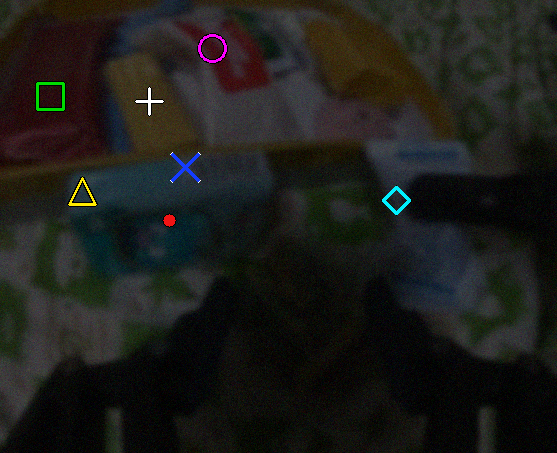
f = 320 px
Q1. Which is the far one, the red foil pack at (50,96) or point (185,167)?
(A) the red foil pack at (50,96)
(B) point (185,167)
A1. (A) the red foil pack at (50,96)

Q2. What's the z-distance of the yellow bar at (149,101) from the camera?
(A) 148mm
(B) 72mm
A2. (A) 148mm

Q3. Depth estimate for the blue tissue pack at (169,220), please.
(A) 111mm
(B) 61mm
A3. (A) 111mm

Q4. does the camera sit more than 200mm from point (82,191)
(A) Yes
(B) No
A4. (B) No

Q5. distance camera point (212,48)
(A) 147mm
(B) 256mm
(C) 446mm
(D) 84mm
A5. (A) 147mm

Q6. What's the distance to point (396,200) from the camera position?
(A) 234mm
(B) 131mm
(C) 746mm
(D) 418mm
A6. (B) 131mm

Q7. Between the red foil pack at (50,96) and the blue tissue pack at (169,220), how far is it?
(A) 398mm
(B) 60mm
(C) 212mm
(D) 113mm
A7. (D) 113mm

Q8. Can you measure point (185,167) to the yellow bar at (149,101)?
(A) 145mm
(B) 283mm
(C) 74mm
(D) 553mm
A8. (C) 74mm

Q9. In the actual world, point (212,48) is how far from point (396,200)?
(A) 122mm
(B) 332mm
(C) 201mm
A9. (A) 122mm

